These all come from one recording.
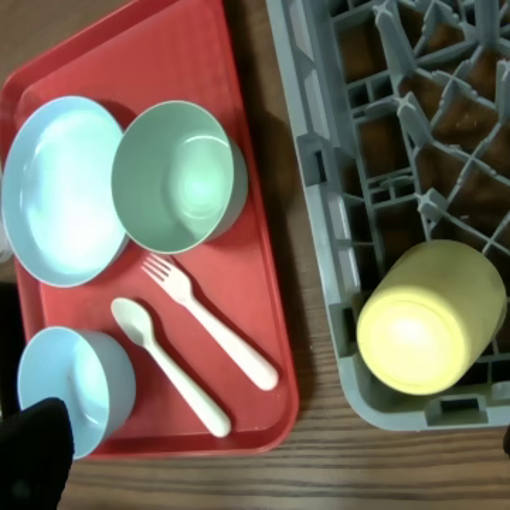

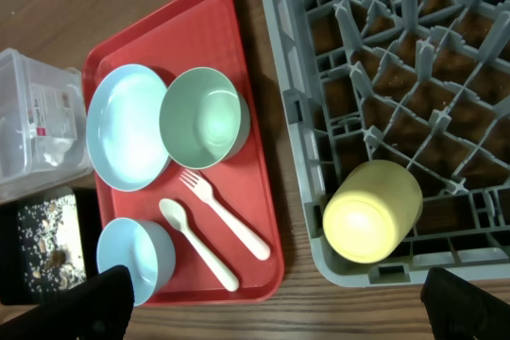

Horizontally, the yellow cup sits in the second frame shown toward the right.
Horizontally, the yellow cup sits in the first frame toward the right.
